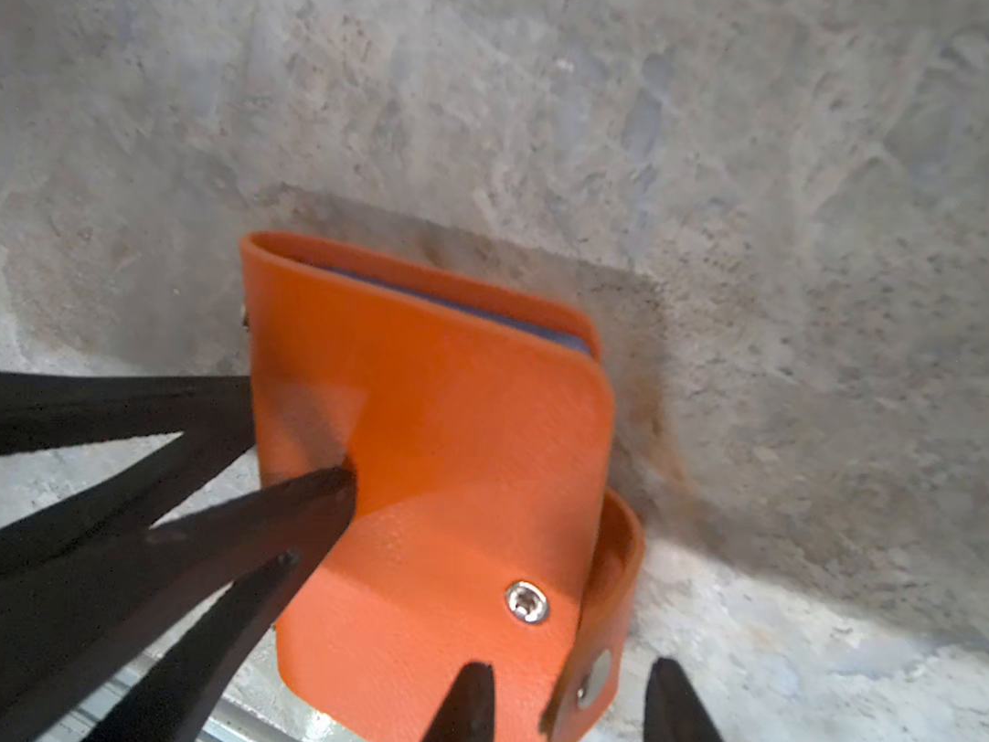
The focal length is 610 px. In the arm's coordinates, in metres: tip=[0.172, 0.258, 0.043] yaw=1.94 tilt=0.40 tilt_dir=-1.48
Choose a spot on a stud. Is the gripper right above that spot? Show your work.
Stud: at (527, 601)
Where the gripper would land: (581, 635)
Gap right in the picture ≈ -0.010 m
Gap up in the picture ≈ 0.001 m
Picture right, in the arm's axes = (cos(yaw), sin(yaw)) = (cos(1.94), sin(1.94)) = (-0.361, 0.933)
Picture up, in the arm's axes = (-sin(yaw), cos(yaw)) = (-0.933, -0.361)
Move = gap right × picture right + gap up × picture up = -0.010 × (-0.361, 0.933) + 0.001 × (-0.933, -0.361) = (0.003, -0.010) m
New position = tip + move = (0.172, 0.258) + (0.003, -0.010) = (0.175, 0.248) m
Length of the move = √(0.003² + (-0.010)²) = 0.010 m
Lined up (within 0.02 m)? 0.010 < 0.02, so yes
